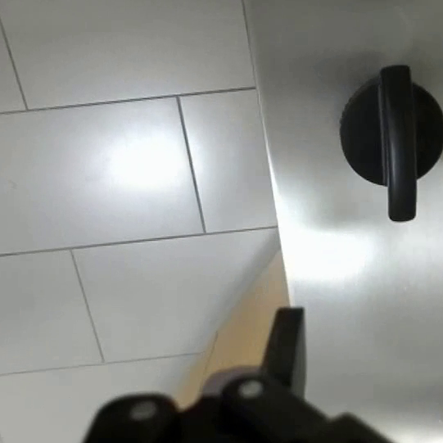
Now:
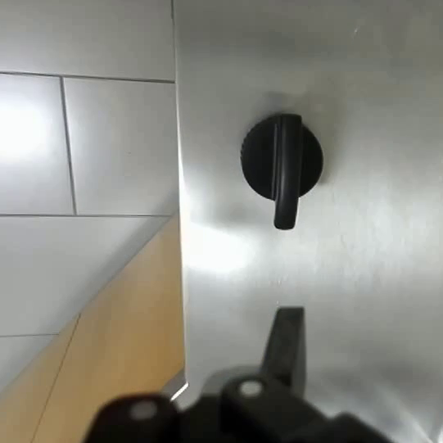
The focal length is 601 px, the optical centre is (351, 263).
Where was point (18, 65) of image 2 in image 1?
[137, 91]
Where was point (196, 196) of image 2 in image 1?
[294, 195]
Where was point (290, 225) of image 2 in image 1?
[410, 215]
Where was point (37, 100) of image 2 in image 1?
[158, 123]
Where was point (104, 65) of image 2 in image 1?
[216, 78]
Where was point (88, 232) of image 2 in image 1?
[218, 249]
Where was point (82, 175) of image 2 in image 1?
[207, 193]
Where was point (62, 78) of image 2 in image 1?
[179, 97]
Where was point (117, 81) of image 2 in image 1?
[230, 92]
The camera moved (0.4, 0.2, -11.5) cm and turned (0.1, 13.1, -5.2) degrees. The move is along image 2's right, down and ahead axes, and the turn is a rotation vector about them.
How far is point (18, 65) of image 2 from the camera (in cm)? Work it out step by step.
In image 1: (137, 91)
Lens distortion: small
Without the rotation = (137, 91) rotated by (-0.1, -13.1, 5.2) degrees = (-15, 45)
Shift in x = -15 - 18 = -33 px
Pixels from centre = -15 - 351 = -366 px
Depth = (focal length * move right - pixels from centre * move ahead) / shift = (601 * 0.4 - (-366) * (-11.5)) / (-33) = (240.4 - 4209) / (-33) = -3968.6 / (-33) = 120.3 cm
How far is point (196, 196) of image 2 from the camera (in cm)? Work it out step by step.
In image 1: (294, 195)
Lens distortion: small
Without the rotation = (294, 195) rotated by (-0.1, -13.1, 5.2) degrees = (157, 181)
Shift in x = 157 - 196 = -39 px
Pixels from centre = 157 - 351 = -194 px
Depth = (focal length * move right - pixels from centre * move ahead) / shift = (601 * 0.4 - (-194) * (-11.5)) / (-39) = (240.4 - 2231) / (-39) = -1990.6 / (-39) = 51.0 cm
